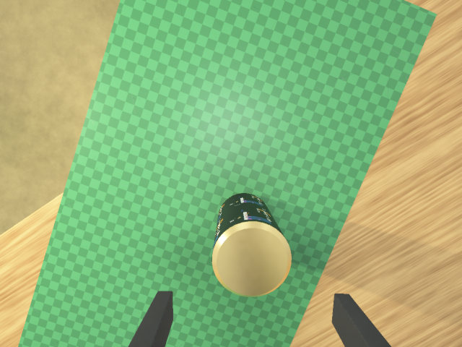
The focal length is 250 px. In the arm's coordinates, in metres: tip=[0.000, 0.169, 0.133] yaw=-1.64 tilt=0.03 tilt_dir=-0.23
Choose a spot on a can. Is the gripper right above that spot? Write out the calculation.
Can: pixel (249, 247)
Where the gripper would land: (245, 257)
Offset right in the image ≈ 0.002 m
Offset up in the image ≈ 0.008 m
Image right, in the arm's axes = (cos(yaw), sin(yaw)) = (cos(-1.64), sin(-1.64)) = (-0.069, -0.998)
Image up, in the arm's axes = (-sin(yaw), cos(yaw)) = (0.998, -0.069)
Move = offset right × image right + offset up × image up = 0.002 × (-0.069, -0.998) + 0.008 × (0.998, -0.069) = (0.008, -0.003) m
New position = tip + move = (0.000, 0.169) + (0.008, -0.003) = (0.008, 0.166) m
Length of the move = √(0.008² + (-0.003)²) = 0.009 m
Lined up (within 0.02 m)? 0.009 < 0.02, so yes
